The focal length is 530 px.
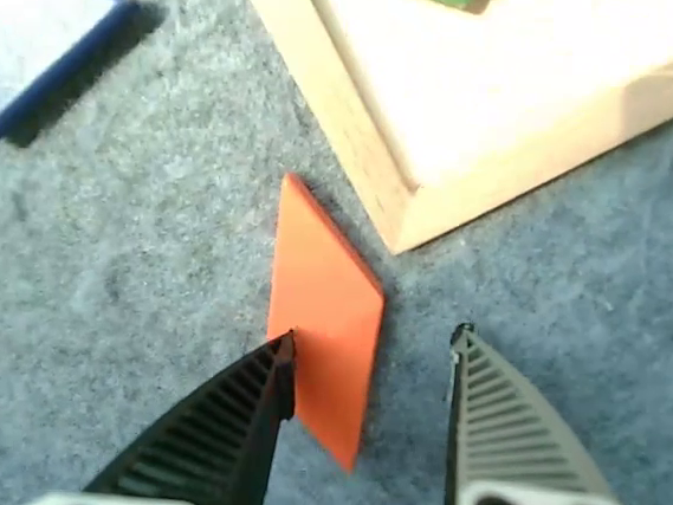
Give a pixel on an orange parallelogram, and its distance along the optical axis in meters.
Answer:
(323, 323), 0.124 meters

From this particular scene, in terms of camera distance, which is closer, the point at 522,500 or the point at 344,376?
the point at 522,500

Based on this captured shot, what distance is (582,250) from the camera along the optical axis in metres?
0.12

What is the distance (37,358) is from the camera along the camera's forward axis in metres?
0.14

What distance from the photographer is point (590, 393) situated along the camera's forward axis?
0.13 meters

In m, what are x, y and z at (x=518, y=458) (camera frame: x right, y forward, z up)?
(0.028, 0.084, -0.032)

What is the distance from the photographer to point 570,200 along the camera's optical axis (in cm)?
11.8

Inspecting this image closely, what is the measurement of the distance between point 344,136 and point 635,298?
0.08 m

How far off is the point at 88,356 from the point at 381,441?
7.8cm

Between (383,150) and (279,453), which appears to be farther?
(279,453)

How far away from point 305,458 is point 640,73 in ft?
0.38

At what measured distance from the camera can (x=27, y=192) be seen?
12.3 cm

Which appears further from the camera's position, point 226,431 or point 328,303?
point 328,303

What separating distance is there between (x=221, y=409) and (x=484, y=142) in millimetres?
74

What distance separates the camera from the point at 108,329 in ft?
0.43

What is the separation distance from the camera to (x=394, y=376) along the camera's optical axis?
0.435 ft

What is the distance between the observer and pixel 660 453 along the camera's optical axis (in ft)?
0.44

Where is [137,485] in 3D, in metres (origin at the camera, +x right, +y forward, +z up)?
(-0.030, 0.079, -0.035)
